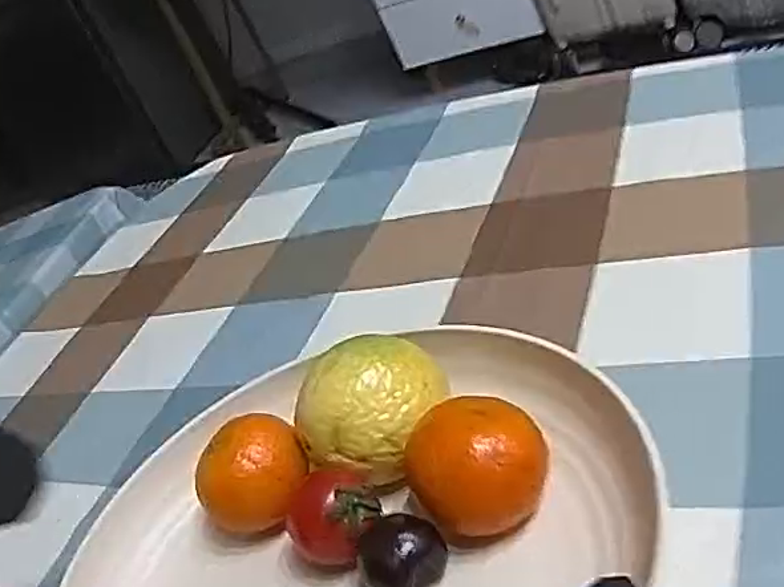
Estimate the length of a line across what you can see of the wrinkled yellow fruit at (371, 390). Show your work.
Actual size ≈ 4.9 cm
Endpoints: (329, 465), (402, 338)
Size in the image = √((402 - 329)² + (465 - 338)²) = 146 px
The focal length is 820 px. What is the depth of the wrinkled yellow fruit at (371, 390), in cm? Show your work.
Depth = focal length × actual size / size in the image = 820 × 4.9 / 146 = 27.5 cm
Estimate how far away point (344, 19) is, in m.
2.430
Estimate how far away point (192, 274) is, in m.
0.521
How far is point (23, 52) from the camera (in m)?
2.335
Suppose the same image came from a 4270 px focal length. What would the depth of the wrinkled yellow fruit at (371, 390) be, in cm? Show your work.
Depth = focal length × actual size / size in the image = 4270 × 4.9 / 146 = 143.3 cm
